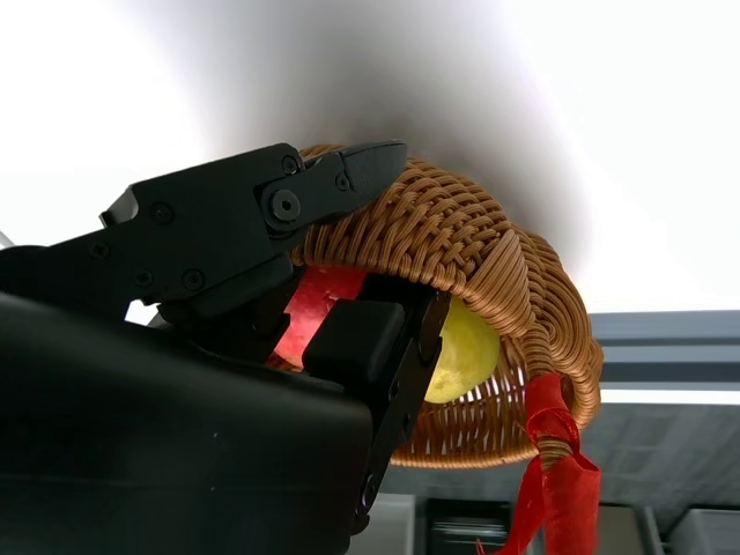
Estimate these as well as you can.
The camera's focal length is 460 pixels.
Prompt: Check whether the spot at pixel (615,442) lies at a greater depth than the spot at pixel (138,160).
Response: Yes.

Prompt: Would the spot at pixel (66,80) be more than 13 cm from the camera in this shot?
Response: Yes.

Prompt: What is the distance between the camera and the spot at pixel (422,50)?
Response: Maybe 18.5 cm.

Prompt: Distance from the spot at pixel (615,442) to the spot at pixel (138,160)?
Response: About 192.2 cm apart.

Prompt: Give me the depth of the spot at pixel (692,512).
Response: 214.8 cm or so.

Prompt: Can you tell how far the spot at pixel (703,424) is from the camera?
Response: Approximately 153.3 cm.

Prompt: Tell me how far it is between the spot at pixel (422,50) and the spot at pixel (703,424).
Response: Just about 183.8 cm.

